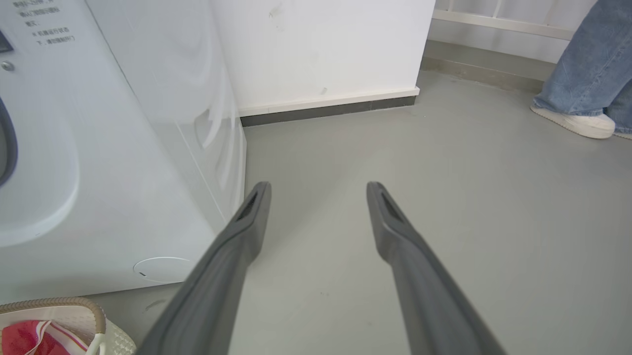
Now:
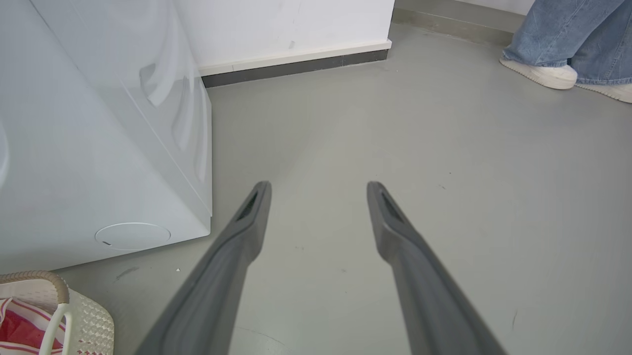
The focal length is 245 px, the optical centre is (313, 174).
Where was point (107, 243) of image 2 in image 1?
[143, 274]
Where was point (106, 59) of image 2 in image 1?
[172, 113]
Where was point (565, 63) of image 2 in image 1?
[600, 112]
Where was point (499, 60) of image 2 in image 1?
[530, 108]
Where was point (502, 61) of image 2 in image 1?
[533, 108]
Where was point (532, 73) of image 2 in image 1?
[565, 121]
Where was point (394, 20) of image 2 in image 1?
[422, 68]
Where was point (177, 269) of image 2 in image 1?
hidden
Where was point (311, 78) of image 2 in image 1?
[340, 121]
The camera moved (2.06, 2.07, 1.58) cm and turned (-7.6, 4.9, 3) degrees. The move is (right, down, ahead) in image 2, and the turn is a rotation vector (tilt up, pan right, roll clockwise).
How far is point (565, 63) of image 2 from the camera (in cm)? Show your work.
Same point in image 1: (600, 112)
Lens distortion: too large to triangulate
Depth ≈ 83.2 cm
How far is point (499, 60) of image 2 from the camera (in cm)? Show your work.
Same point in image 1: (530, 108)
Lens distortion: too large to triangulate
Depth ≈ 97.5 cm
